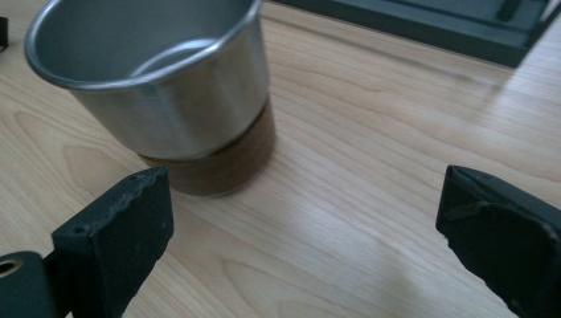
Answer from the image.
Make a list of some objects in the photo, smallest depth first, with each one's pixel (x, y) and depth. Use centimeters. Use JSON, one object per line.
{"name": "stainless steel cup", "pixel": [170, 80], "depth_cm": 7.9}
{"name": "dark gray tray", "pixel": [503, 32], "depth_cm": 16.6}

